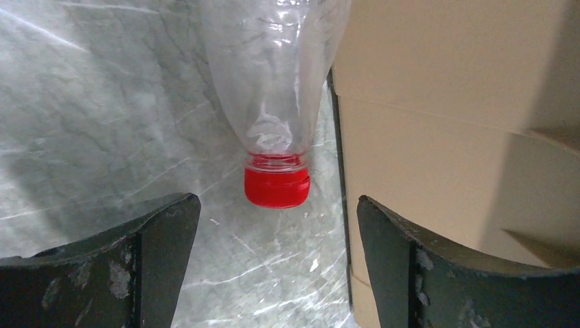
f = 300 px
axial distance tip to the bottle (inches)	1.2
